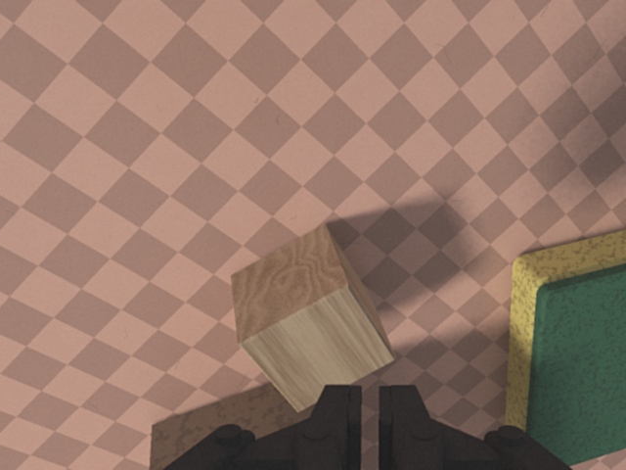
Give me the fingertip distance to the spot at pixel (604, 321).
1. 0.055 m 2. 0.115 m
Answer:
2.
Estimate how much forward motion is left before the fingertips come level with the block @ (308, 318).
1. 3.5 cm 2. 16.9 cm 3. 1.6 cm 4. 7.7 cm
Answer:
1.
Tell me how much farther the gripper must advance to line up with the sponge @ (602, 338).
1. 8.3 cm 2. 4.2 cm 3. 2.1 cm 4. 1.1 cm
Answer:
1.
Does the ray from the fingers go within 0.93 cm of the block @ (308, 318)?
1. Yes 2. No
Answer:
2.
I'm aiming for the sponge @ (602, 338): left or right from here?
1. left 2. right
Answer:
2.
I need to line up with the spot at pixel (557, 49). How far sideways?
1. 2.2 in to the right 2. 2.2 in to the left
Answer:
1.
